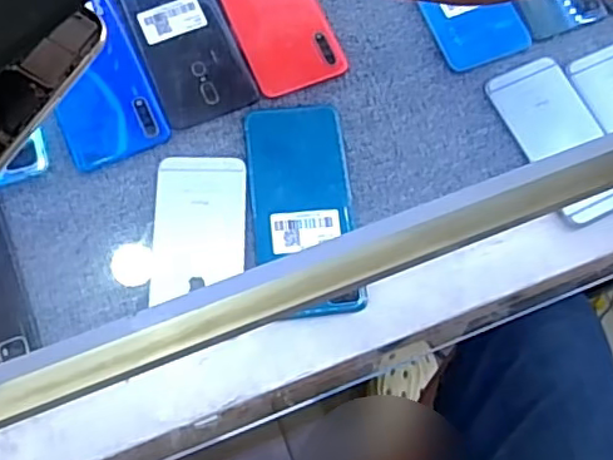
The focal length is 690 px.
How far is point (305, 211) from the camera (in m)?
0.513
